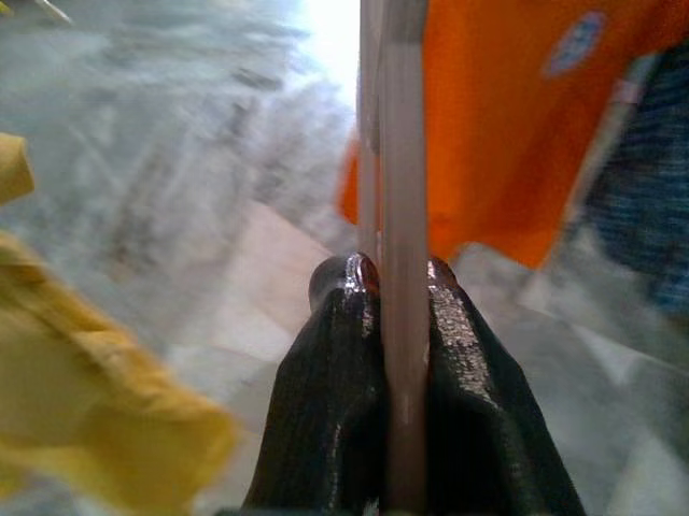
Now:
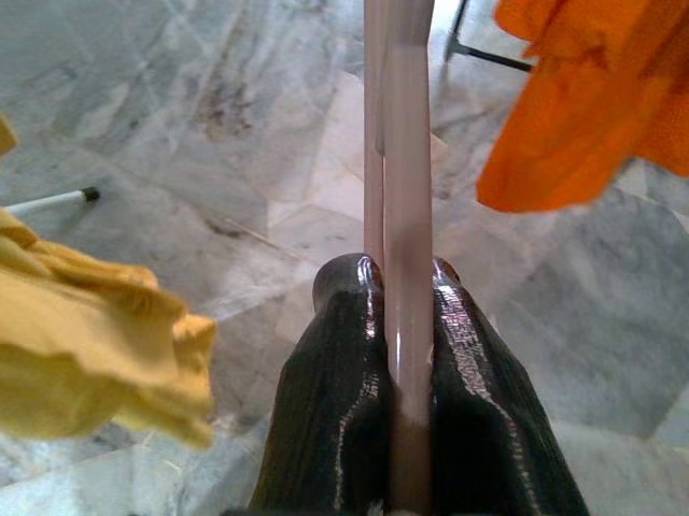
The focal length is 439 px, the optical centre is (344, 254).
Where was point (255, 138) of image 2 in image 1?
[159, 275]
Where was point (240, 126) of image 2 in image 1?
[143, 263]
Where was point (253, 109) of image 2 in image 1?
[159, 244]
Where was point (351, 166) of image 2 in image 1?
[259, 301]
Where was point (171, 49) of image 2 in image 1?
[79, 185]
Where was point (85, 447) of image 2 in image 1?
out of view
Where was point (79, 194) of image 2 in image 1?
out of view
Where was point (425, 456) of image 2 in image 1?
on the gripper
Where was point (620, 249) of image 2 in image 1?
[527, 369]
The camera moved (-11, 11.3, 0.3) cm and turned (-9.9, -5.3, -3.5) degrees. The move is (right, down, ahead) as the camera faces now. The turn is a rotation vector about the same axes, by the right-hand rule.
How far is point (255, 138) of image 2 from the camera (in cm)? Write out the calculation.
Match in image 1: (159, 275)
Lens distortion: small
Without the rotation = (159, 275) rotated by (9.9, 5.3, 3.5) degrees = (205, 190)
Disparity in y = 190 - 138 = 52 px
Pixels from centre = 190 - 254 = -64 px
Depth = (focal length * move down - pixels from centre * move ahead) / disparity = (439 * 11.3 - (-64) * 0.3) / 52 = (4960.7 - (-19.2)) / 52 = 4979.9 / 52 = 95.8 cm
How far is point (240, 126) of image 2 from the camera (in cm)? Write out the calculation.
Match in image 1: (143, 263)
Lens distortion: small
Without the rotation = (143, 263) rotated by (9.9, 5.3, 3.5) degrees = (190, 177)
Disparity in y = 177 - 126 = 51 px
Pixels from centre = 177 - 254 = -77 px
Depth = (focal length * move down - pixels from centre * move ahead) / disparity = (439 * 11.3 - (-77) * 0.3) / 51 = (4960.7 - (-23.1)) / 51 = 4983.8 / 51 = 97.7 cm
